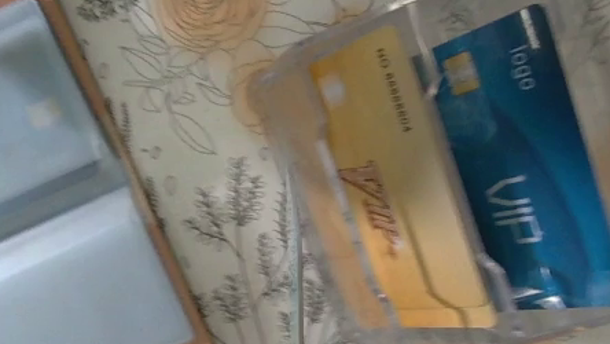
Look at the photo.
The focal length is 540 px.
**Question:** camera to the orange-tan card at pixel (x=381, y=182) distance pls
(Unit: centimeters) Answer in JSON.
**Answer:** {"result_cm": 16.6}

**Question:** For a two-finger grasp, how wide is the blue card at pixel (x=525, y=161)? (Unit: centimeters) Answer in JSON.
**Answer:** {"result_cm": 3.3}

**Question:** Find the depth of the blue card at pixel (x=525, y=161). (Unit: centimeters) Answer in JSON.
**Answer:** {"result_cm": 14.8}

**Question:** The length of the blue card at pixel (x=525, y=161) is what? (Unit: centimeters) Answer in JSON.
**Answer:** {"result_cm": 8.3}

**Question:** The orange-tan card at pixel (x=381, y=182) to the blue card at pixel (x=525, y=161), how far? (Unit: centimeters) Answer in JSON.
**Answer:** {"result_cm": 4.2}

